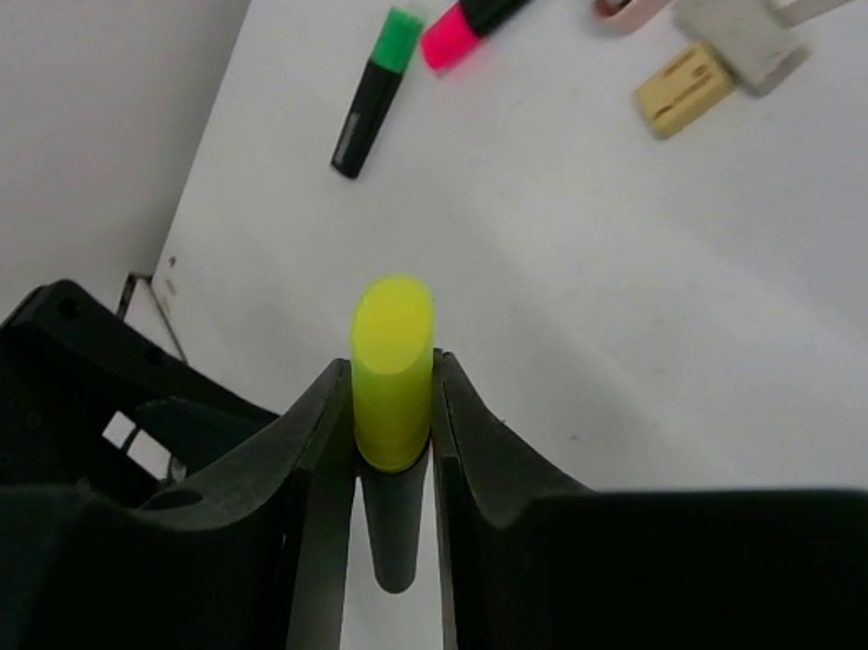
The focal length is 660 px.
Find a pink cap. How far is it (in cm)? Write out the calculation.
Pixel: (447, 40)
Edge pixels: (425, 58), (466, 25)
Span in the image = sqrt((466 - 425)^2 + (58 - 25)^2) = 53 px
Real span: about 2.9 cm
Depth = focal length * real span / span in the image = 660 * 2.9 / 53 = 36.1 cm
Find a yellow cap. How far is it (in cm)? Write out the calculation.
Pixel: (392, 332)
Edge pixels: (392, 275), (392, 472)
Span in the image = 472 - 275 = 197 px
Real span: about 3.9 cm
Depth = focal length * real span / span in the image = 660 * 3.9 / 197 = 13.1 cm
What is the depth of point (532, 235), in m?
0.311
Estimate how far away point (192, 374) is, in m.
0.232
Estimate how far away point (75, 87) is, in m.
0.565
